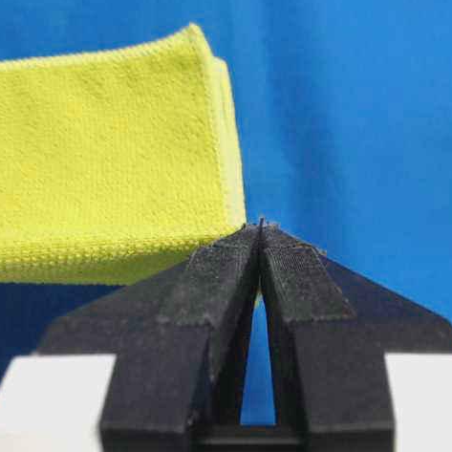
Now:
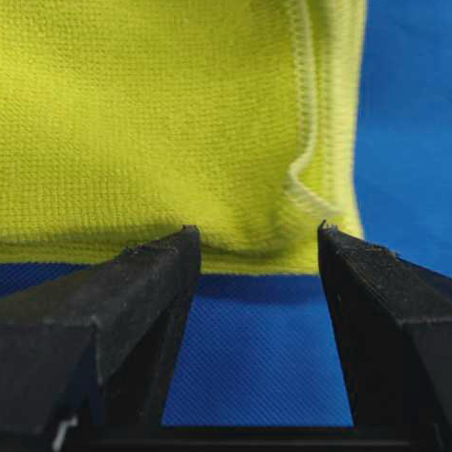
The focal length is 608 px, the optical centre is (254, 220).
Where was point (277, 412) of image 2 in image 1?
out of view
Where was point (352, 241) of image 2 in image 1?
on the gripper
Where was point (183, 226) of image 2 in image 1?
moved
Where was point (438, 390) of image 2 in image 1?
on the gripper
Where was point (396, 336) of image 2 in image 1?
on the gripper
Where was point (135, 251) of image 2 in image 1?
on the gripper
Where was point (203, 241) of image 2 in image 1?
moved
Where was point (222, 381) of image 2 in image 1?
out of view
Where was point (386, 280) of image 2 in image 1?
on the gripper
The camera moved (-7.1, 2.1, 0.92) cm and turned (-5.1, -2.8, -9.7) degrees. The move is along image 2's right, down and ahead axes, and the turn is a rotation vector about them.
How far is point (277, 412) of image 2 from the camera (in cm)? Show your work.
Same point in image 1: out of view, so can't triangulate
Estimated depth ≈ 16.7 cm
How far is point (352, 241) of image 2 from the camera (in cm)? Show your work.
Same point in image 1: it moves with the camera, so can't triangulate
Estimated depth ≈ 14.5 cm
